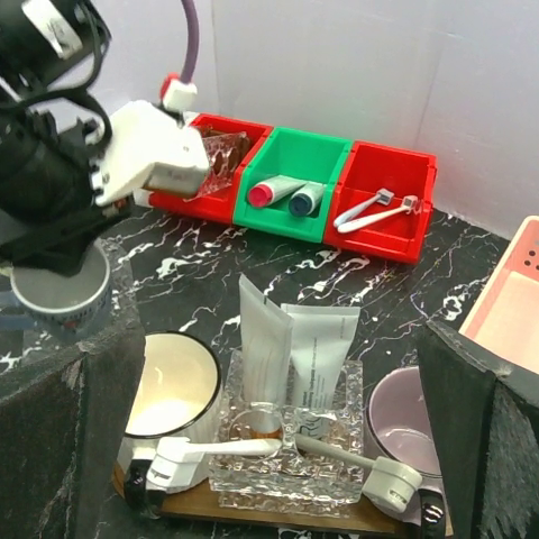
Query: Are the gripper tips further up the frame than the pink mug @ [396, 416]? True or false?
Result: True
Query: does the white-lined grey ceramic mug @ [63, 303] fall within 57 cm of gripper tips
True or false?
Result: True
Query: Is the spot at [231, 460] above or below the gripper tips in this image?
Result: Below
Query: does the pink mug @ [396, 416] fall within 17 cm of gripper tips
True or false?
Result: False
